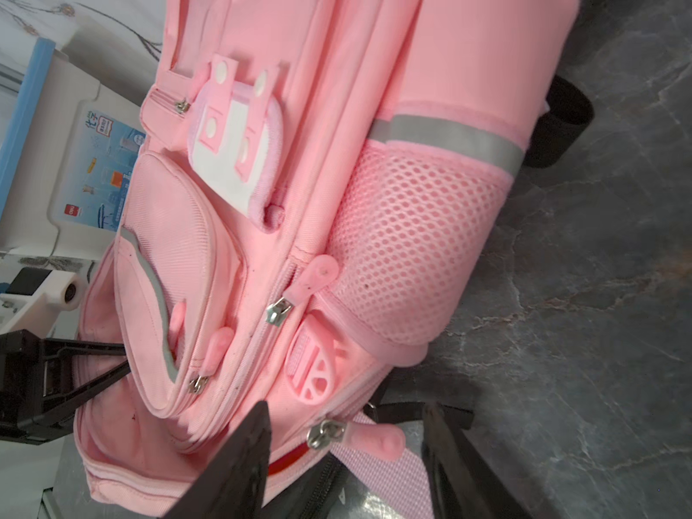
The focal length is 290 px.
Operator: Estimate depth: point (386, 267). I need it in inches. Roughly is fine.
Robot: 4
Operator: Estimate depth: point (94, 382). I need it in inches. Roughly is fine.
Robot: 10
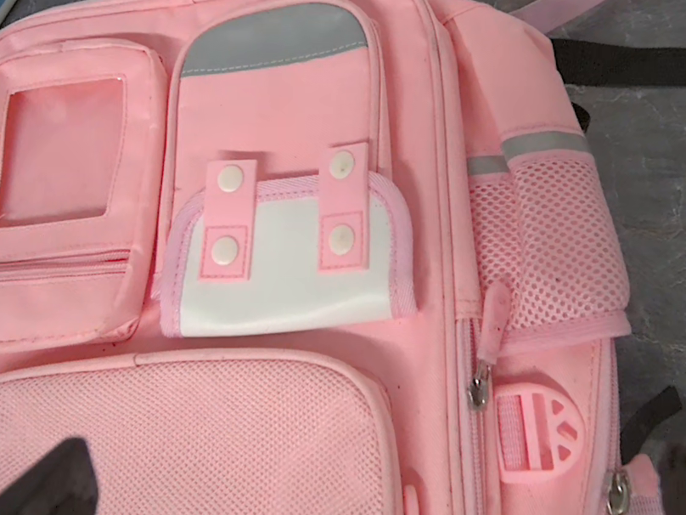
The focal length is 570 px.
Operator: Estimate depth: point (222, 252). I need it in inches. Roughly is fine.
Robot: 10
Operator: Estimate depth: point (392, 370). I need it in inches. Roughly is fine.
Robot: 10
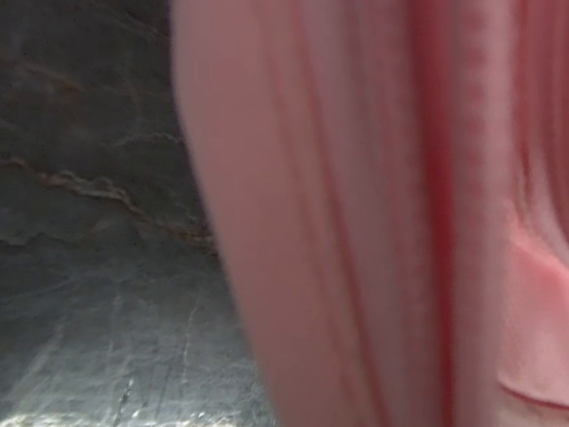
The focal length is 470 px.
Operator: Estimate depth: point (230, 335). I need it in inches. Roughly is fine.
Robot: 5
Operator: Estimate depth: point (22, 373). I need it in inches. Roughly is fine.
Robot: 5
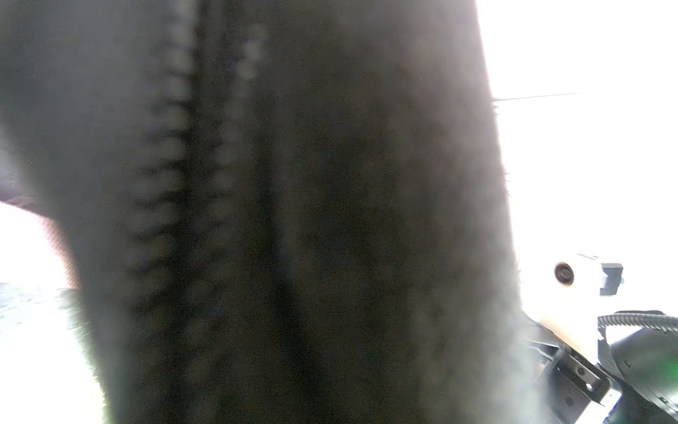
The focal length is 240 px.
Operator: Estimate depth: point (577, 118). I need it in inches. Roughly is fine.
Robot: 23
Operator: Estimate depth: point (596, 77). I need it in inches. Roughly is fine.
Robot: 20
